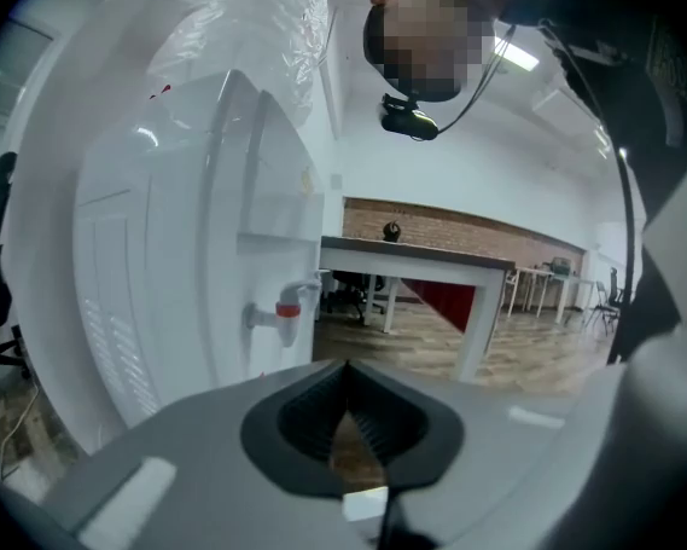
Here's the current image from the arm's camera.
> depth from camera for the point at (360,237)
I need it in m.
Approximately 2.31 m.
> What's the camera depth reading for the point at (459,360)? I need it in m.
I'd say 0.41 m.
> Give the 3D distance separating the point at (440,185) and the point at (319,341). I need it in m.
About 2.25 m.
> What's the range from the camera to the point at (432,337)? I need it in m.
About 1.47 m from the camera.
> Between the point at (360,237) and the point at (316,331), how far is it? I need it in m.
Approximately 1.36 m.
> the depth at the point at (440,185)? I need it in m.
About 2.00 m.
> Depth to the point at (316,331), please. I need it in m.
The point at (316,331) sits about 1.44 m away.
